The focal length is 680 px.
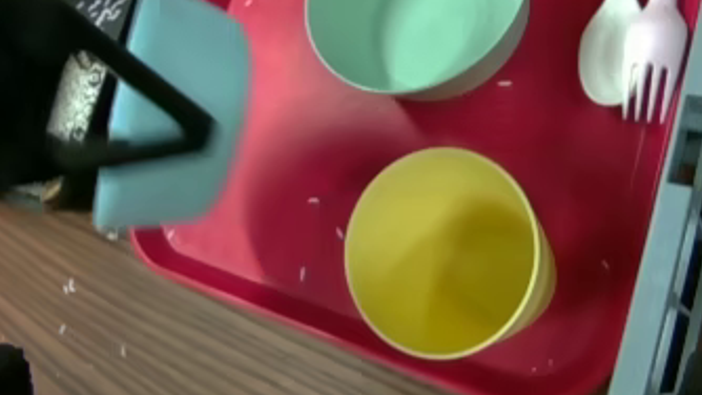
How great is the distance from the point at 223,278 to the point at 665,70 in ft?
0.831

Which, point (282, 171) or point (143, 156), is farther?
point (282, 171)

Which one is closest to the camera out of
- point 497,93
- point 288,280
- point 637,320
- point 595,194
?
point 637,320

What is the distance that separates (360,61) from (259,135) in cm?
8.2

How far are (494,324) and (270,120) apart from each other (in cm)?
18.0

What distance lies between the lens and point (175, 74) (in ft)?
0.874

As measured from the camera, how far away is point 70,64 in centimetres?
22.1

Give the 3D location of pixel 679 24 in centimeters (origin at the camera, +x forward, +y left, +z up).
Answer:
(29.5, -14.6, 7.7)

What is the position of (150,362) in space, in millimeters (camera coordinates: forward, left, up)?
(414, 118, -96)

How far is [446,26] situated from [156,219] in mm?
183

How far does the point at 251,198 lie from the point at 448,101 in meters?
0.129

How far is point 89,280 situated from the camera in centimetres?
45.1

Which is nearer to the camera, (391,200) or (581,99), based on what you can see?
(391,200)

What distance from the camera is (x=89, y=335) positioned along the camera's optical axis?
44.0 cm

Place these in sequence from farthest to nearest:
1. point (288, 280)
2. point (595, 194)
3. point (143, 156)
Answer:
point (288, 280)
point (595, 194)
point (143, 156)

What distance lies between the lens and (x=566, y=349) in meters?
0.305

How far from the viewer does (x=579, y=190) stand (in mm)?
316

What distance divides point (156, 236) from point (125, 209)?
5.60 inches

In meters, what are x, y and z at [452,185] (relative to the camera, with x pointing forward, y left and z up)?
(0.285, -0.042, 0.005)

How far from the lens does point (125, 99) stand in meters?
0.255

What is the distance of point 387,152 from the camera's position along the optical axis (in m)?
0.367

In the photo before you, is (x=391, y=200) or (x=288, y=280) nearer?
(x=391, y=200)

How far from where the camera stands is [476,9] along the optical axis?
35.8cm
